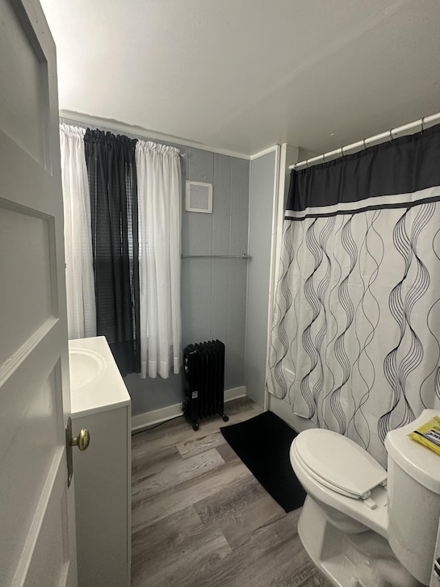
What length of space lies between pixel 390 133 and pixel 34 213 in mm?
1591

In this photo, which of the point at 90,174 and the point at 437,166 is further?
the point at 90,174

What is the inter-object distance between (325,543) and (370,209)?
165 cm

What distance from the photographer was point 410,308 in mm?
1264

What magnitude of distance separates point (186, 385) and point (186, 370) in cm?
14

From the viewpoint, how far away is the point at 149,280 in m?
1.81

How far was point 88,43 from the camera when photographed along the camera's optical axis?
937 mm

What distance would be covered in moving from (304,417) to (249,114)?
2.03 metres

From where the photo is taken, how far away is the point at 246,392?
2.52m

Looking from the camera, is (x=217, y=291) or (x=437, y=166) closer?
(x=437, y=166)

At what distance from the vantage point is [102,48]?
96cm

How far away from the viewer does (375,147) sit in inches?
52.6

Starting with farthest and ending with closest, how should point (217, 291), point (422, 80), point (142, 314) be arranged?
1. point (217, 291)
2. point (142, 314)
3. point (422, 80)

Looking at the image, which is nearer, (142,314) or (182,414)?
(142,314)

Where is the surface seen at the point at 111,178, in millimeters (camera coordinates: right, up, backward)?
(-692, 744, -1585)

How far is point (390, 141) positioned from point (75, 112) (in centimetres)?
180

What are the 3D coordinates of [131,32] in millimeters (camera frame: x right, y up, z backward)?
(-331, 974, -884)

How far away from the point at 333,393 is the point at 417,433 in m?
0.83

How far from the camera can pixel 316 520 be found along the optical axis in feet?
4.22

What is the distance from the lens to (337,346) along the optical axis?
1.63 metres

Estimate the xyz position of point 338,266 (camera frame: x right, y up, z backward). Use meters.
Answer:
(0.74, 0.17, -1.59)

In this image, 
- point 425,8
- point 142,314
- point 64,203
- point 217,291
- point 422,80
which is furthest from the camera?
point 217,291

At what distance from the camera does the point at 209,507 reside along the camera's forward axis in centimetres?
148
